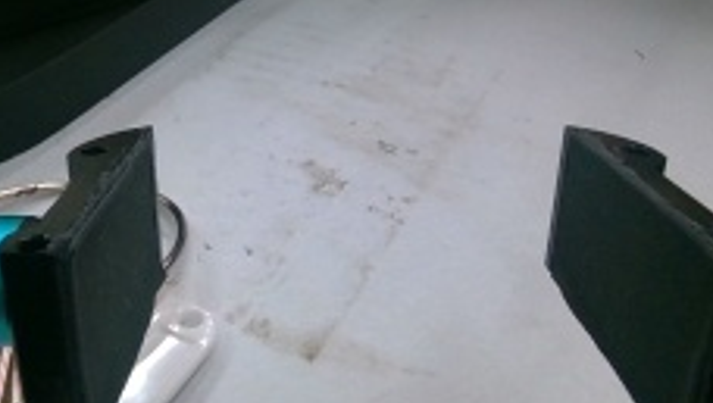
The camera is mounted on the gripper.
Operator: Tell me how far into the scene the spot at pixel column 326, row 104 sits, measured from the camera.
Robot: From where the picture was taken, the spot at pixel column 326, row 104 is about 288 millimetres away.
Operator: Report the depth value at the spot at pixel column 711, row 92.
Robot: The spot at pixel column 711, row 92 lies at roughly 301 millimetres from the camera.
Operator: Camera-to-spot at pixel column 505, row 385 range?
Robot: In this image, the depth of the spot at pixel column 505, row 385 is roughly 192 millimetres.
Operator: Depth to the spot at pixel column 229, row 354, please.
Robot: The spot at pixel column 229, row 354 is at a depth of 195 millimetres.
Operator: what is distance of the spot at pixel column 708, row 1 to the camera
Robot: The depth of the spot at pixel column 708, row 1 is 363 millimetres.
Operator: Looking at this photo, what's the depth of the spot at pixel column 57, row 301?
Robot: The photo places the spot at pixel column 57, row 301 at a depth of 72 millimetres.
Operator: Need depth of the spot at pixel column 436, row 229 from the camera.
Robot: Measured from the camera, the spot at pixel column 436, row 229 is 235 millimetres away.
